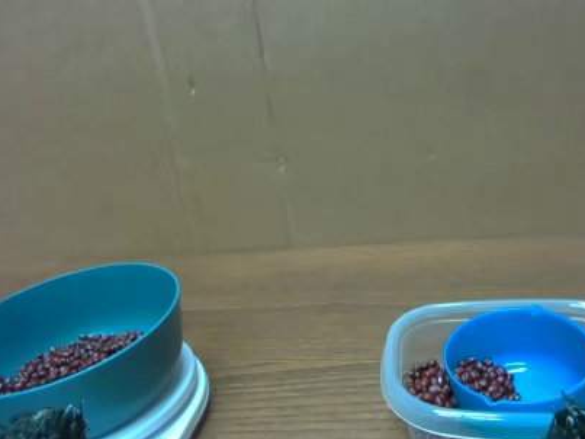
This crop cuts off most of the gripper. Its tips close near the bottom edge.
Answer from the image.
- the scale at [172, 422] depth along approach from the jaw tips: 7 inches
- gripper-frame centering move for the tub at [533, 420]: right 4 inches / down 4 inches
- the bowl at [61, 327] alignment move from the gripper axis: left 9 inches / down 6 inches
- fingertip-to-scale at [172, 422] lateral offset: left 4 inches
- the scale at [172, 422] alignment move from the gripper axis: left 4 inches / down 7 inches
